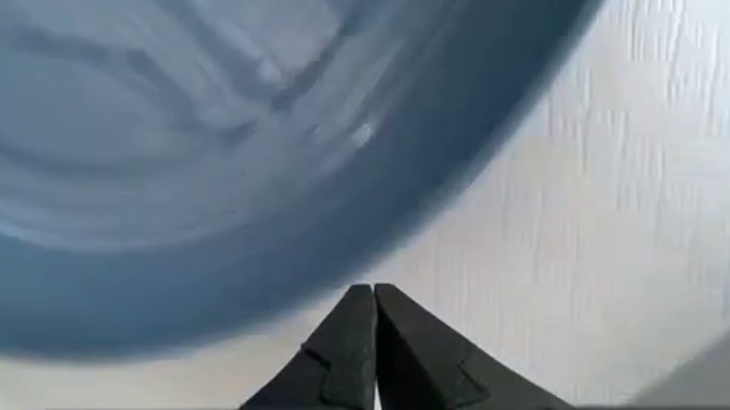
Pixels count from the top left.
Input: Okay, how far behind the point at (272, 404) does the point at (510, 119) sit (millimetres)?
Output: That's about 64 mm.
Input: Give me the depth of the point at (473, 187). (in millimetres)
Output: It's about 126 mm away.
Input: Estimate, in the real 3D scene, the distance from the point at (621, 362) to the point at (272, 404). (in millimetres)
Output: 102 mm or so.
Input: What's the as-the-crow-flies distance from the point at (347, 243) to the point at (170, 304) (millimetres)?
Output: I'd say 52 mm.
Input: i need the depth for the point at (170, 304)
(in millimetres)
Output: Roughly 135 mm from the viewpoint.
